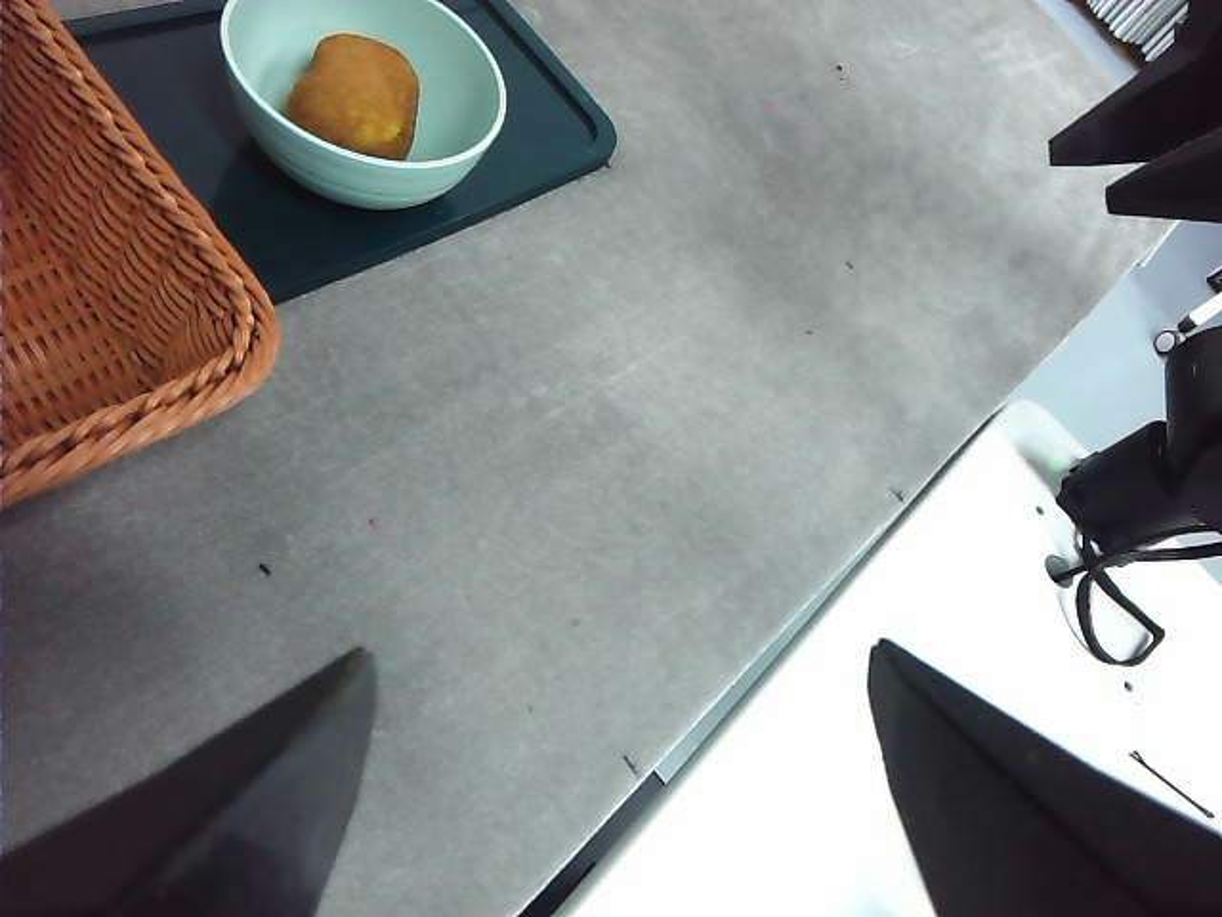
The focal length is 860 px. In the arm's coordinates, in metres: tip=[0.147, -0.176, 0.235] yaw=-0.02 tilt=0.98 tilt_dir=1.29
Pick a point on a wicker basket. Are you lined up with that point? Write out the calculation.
Wicker basket: pixel (138, 319)
Going straight down, the gripper lands at: (399, 877)
Error right in the image ~ -0.125 m
Error up in the image ~ 0.178 m
Image right, in the arm's axes = (cos(yaw), sin(yaw)) = (cos(-0.02), sin(-0.02)) = (1.000, -0.020)
Image up, in the arm's axes = (-sin(yaw), cos(yaw)) = (0.020, 1.000)
Move = error right * image right + error up * image up = -0.125 * (1.000, -0.020) + 0.178 * (0.020, 1.000) = (-0.121, 0.180) m
Target = tip + move = (0.147, -0.176) + (-0.121, 0.180) = (0.026, 0.004) m
Length of the move = sqrt((-0.121)**2 + 0.180**2) = 0.217 m
Lined up (within 0.02 m)? 0.217 >= 0.02, so no
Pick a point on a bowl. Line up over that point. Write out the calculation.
Bowl: pixel (270, 37)
Going straight down, the gripper lands at: (399, 877)
Error right in the image ~ -0.112 m
Error up in the image ~ 0.341 m
Image right, in the arm's axes = (cos(yaw), sin(yaw)) = (cos(-0.02), sin(-0.02)) = (1.000, -0.020)
Image up, in the arm's axes = (-sin(yaw), cos(yaw)) = (0.020, 1.000)
Move = error right * image right + error up * image up = -0.112 * (1.000, -0.020) + 0.341 * (0.020, 1.000) = (-0.105, 0.343) m
Target = tip + move = (0.147, -0.176) + (-0.105, 0.343) = (0.042, 0.167) m
Length of the move = sqrt((-0.105)**2 + 0.343**2) = 0.359 m
Lined up before moving (within 0.02 m)? 0.359 >= 0.02, so no
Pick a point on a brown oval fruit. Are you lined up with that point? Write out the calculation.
Brown oval fruit: pixel (354, 100)
Going straight down, the gripper lands at: (399, 877)
Error right in the image ~ -0.069 m
Error up in the image ~ 0.297 m
Image right, in the arm's axes = (cos(yaw), sin(yaw)) = (cos(-0.02), sin(-0.02)) = (1.000, -0.020)
Image up, in the arm's axes = (-sin(yaw), cos(yaw)) = (0.020, 1.000)
Move = error right * image right + error up * image up = -0.069 * (1.000, -0.020) + 0.297 * (0.020, 1.000) = (-0.063, 0.298) m
Target = tip + move = (0.147, -0.176) + (-0.063, 0.298) = (0.084, 0.122) m
Length of the move = sqrt((-0.063)**2 + 0.298**2) = 0.305 m
Lined up (within 0.02 m)? 0.305 >= 0.02, so no
